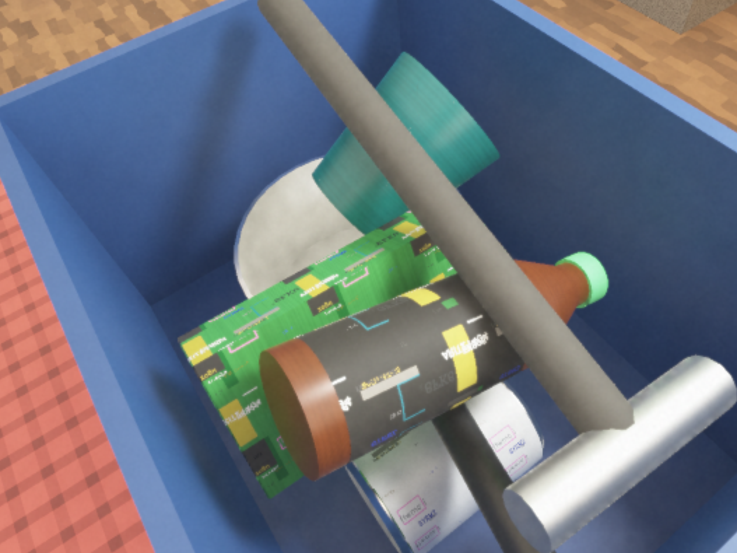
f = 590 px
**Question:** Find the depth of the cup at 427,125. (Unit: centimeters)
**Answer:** 32.5

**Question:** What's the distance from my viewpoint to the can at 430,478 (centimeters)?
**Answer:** 34.3

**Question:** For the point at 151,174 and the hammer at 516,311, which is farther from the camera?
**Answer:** point at 151,174

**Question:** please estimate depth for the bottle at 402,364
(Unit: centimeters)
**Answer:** 25.7

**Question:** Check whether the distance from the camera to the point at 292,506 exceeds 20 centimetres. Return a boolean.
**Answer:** true

